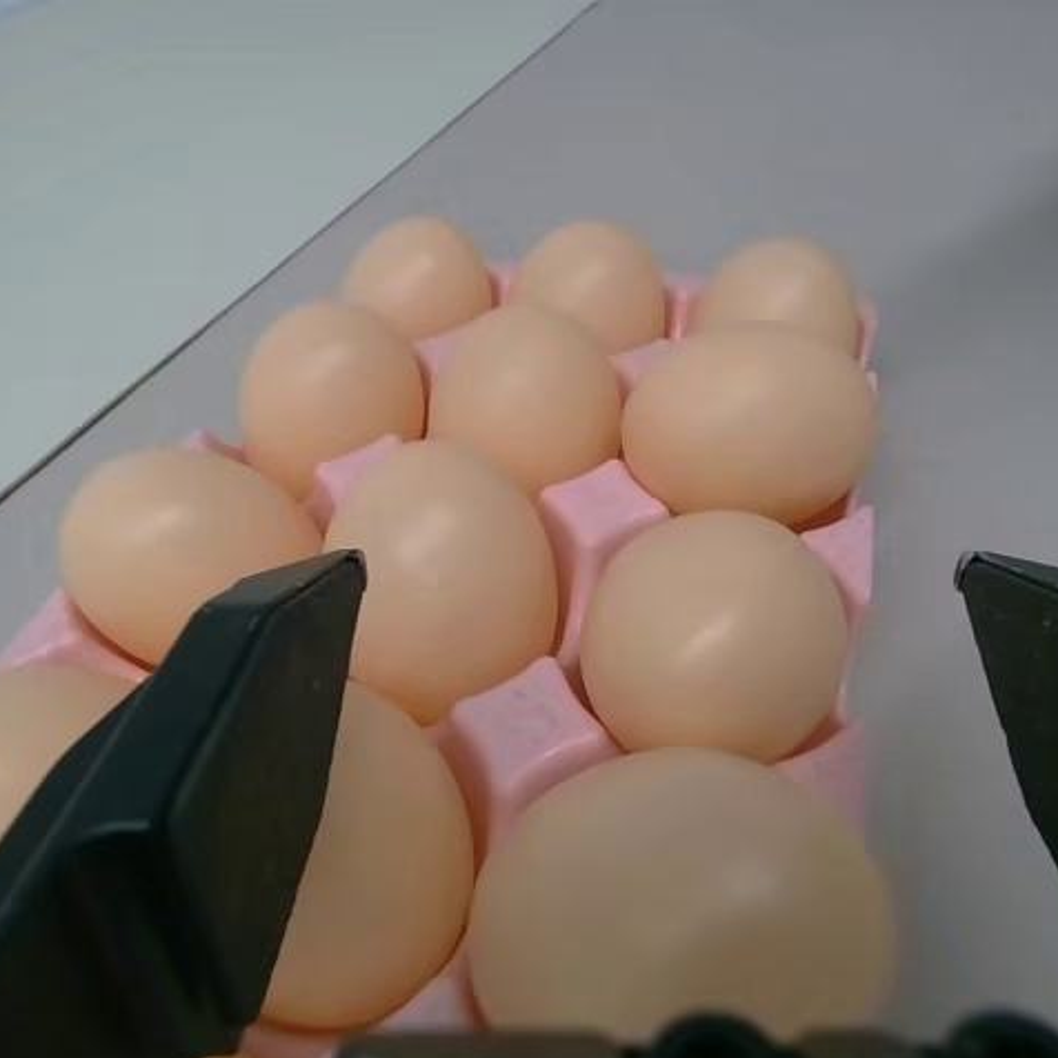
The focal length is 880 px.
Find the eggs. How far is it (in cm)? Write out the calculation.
Location: (721, 627)
Endpoints: (586, 622), (847, 646)
Span in pixels = sqrt((847 - 586)^2 + (646 - 622)^2) = 262 px
True span ≈ 3.8 cm
Distance = focal length * true span / span in pixels = 880 * 3.8 / 262 = 12.8 cm
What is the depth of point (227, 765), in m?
0.07
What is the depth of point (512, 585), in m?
0.14
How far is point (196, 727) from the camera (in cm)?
6.4
